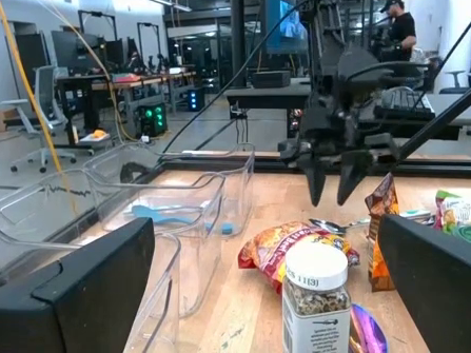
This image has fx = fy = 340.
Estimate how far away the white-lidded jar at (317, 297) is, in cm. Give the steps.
Actual size ≈ 4.8 cm
Opposite edges: (282, 297), (349, 297)
Apparent size = 349 - 282 = 67 px
Depth = focal length * actual size / apparent size = 340 * 4.8 / 67 = 24.4 cm
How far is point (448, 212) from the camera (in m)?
0.47
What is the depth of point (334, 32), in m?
0.63
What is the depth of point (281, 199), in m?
0.63
